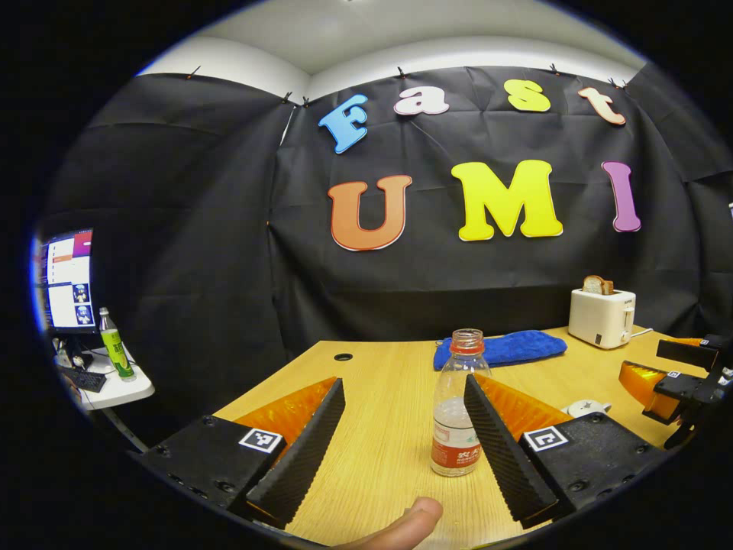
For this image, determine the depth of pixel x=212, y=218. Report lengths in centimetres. Approximately 64.7 cm
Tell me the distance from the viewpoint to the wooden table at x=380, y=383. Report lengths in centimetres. Approximately 45.4 cm
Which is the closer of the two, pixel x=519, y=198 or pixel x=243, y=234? Pixel x=519, y=198
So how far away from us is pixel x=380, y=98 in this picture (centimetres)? Approximately 78.5 cm
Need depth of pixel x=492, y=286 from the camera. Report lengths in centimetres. Approximately 61.7 cm
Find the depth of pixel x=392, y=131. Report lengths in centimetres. Approximately 75.5 cm
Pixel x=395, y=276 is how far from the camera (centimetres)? Approximately 71.1 cm
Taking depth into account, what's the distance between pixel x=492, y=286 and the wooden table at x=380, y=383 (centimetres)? Approximately 42.4 cm
